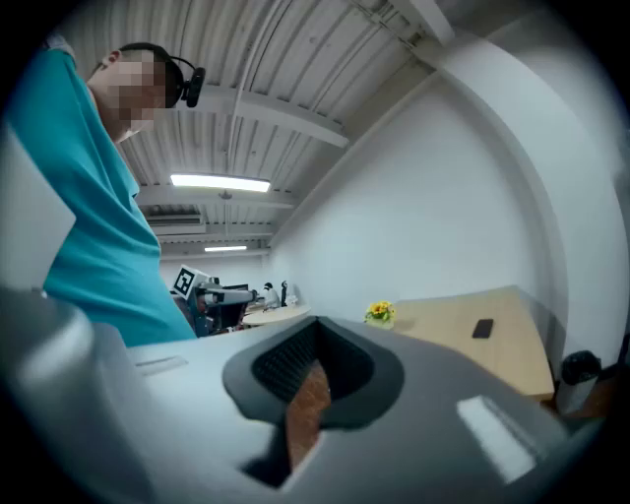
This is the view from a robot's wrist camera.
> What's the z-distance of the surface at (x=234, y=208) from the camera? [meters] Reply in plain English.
About 3.24m.
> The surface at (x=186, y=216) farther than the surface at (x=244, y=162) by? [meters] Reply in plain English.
The surface at (x=186, y=216) is 0.75m farther back.
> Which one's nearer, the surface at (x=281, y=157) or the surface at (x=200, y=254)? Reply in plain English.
The surface at (x=281, y=157) is in front.
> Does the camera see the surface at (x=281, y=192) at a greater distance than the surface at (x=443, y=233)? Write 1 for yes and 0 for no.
1
